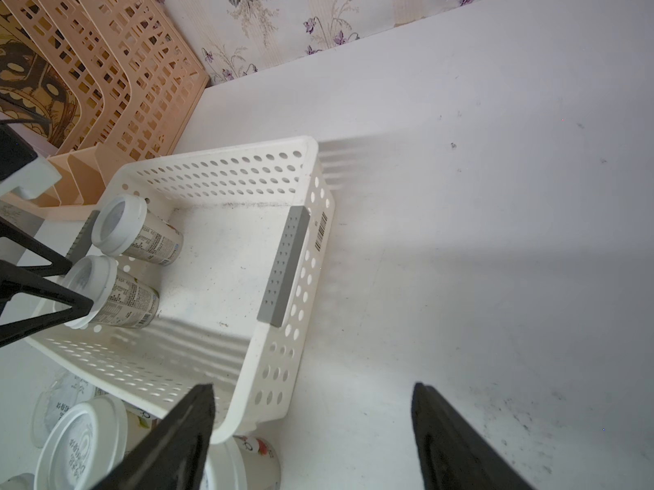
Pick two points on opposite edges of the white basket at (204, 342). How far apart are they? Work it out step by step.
Real size: about 22.0 cm
Edge pixels: (140, 407), (277, 141)
Apparent size = sqrt((277 - 140)^2 + (407 - 141)^2) = 299 px
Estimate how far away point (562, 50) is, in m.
0.26
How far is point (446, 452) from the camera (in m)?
0.07
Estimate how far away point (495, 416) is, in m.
0.17
